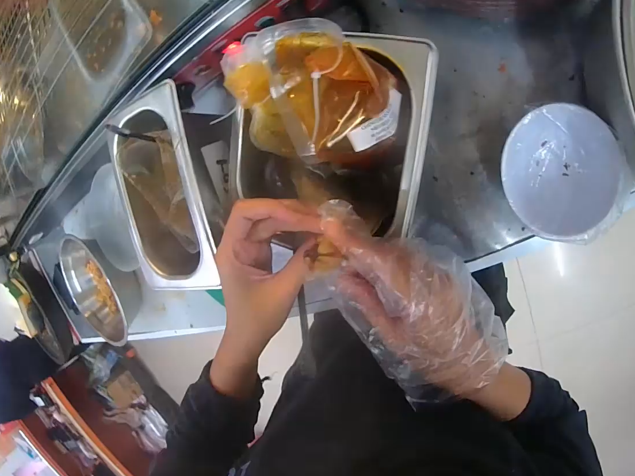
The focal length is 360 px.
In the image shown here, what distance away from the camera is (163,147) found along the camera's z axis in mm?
263

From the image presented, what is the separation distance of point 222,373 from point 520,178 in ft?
0.992

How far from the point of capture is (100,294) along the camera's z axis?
595mm

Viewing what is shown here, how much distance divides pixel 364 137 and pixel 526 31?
0.637ft

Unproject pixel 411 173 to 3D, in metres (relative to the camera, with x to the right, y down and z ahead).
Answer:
(0.064, -0.043, 0.235)

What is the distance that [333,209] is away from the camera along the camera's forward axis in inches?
9.46

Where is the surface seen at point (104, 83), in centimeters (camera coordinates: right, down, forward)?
(-21.0, -14.4, 27.7)

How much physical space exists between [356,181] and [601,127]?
8.49 inches

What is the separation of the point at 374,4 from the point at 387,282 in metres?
0.268

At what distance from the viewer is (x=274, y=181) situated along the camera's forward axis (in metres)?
0.308

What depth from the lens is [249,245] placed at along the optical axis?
9.97 inches

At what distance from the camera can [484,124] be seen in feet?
0.932

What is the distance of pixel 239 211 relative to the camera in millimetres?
236

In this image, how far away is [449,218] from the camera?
32.4cm

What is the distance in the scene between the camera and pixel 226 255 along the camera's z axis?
9.67 inches

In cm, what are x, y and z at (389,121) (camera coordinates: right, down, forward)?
(4.7, -7.4, 21.7)
